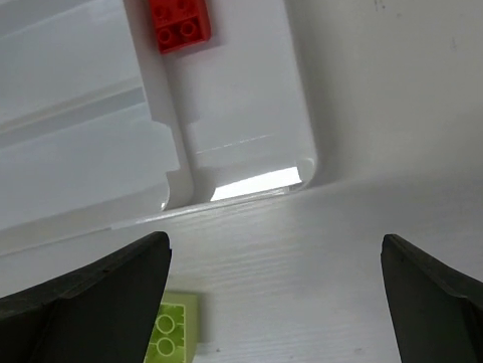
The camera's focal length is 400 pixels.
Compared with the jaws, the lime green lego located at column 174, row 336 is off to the left.
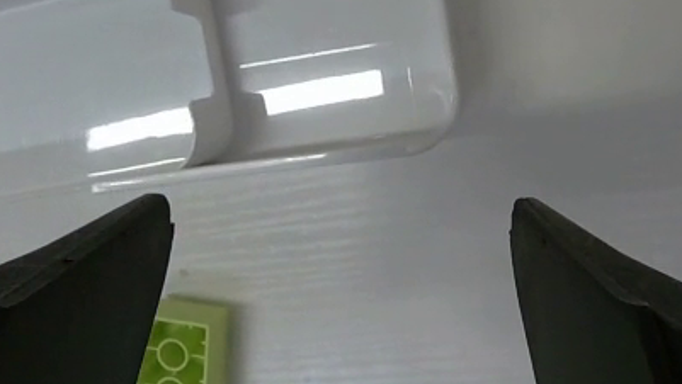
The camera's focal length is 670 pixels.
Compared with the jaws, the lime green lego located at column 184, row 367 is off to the left.
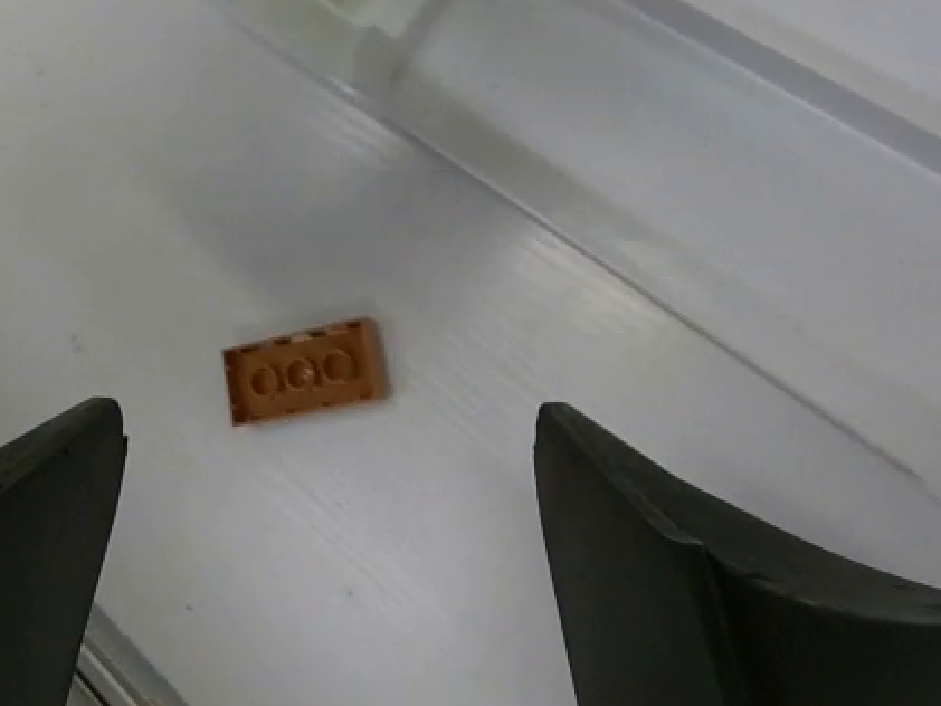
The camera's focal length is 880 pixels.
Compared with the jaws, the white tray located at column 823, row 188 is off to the right.
